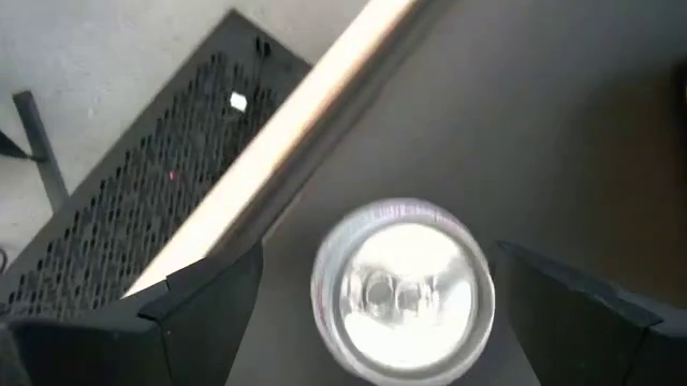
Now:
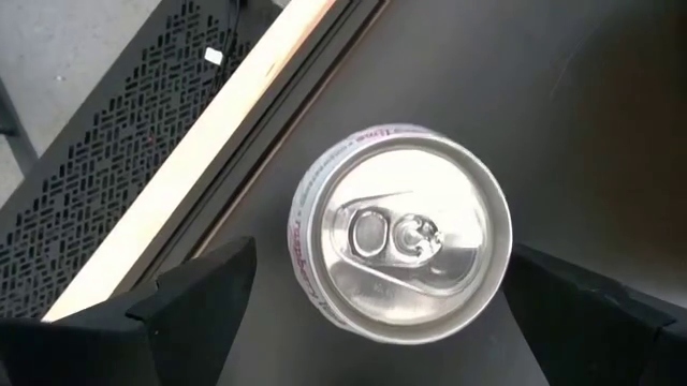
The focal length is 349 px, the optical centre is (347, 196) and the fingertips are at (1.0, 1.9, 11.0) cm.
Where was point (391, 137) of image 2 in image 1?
[402, 213]
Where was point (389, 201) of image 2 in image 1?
[395, 268]
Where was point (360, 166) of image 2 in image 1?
[372, 239]
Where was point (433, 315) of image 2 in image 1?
[433, 362]
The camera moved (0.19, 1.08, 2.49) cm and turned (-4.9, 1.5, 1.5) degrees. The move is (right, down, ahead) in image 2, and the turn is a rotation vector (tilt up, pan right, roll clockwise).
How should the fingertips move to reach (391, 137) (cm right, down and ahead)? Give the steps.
Match in image 1: (402, 213)
Lens distortion: small
With the camera's turn undone = (402, 213) rotated by (4.9, -1.5, -1.5) degrees = (393, 182)
Disparity in y = 182 - 137 = 45 px
Pixels from centre = 182 - 196 = -14 px
Depth = (focal length * move down - pixels from centre * move ahead) / disparity = (349 * 1.08 - (-14) * 2.49) / 45 = (376.92 - (-34.86)) / 45 = 411.78 / 45 = 9.2 cm
Right of the camera = (x - centre x) * depth / focal length = (391 - 347) * 9.2 / 349 = 1.2 cm
Down from the camera = (y - centre y) * depth / focal length = (137 - 196) * 9.2 / 349 = -1.6 cm
Offset = (right, down, depth) - fingertips = (1.2, -1.6, 9.2) - (1.0, 1.9, 11.0) = (0.2, -3.5, -1.8) cm
If I closed now, would that point be between the fingertips? no
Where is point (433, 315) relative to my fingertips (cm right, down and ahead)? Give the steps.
Match in image 1: (433, 362)
Lens distortion: small, but the parallax is too slight for a reliable depth
Depth: about 9.9 cm
Right of the camera = (x - centre x) * depth / focal length = (433 - 347) * 9.9 / 349 = 2.4 cm
Down from the camera = (y - centre y) * depth / focal length = (315 - 196) * 9.9 / 349 = 3.4 cm
Offset = (right, down, depth) - fingertips = (2.4, 3.4, 9.9) - (1.0, 1.9, 11.0) = (1.4, 1.5, -1.1) cm
If I closed now, would that point be between the fingertips? maybe
